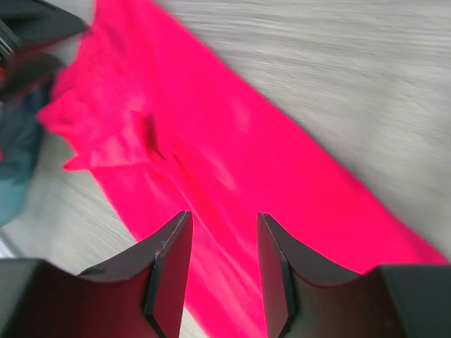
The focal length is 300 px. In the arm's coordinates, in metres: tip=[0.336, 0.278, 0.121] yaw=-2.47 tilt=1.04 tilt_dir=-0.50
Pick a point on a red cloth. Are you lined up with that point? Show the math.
Red cloth: at (174, 135)
Where the gripper would land if lowered straight down: (295, 211)
Error right in the picture ≈ -0.123 m
Error up in the picture ≈ 0.071 m
Picture right, in the arm's axes = (cos(yaw), sin(yaw)) = (cos(-2.47), sin(-2.47)) = (-0.783, -0.622)
Picture up, in the arm's axes = (-sin(yaw), cos(yaw)) = (0.622, -0.783)
Move = error right × picture right + error up × picture up = -0.123 × (-0.783, -0.622) + 0.071 × (0.622, -0.783) = (0.140, 0.021) m
New position = tip + move = (0.336, 0.278) + (0.140, 0.021) = (0.476, 0.299) m
Length of the move = √(0.140² + 0.021²) = 0.142 m
Lined up (within 0.02 m)? 0.142 ≥ 0.02, so no
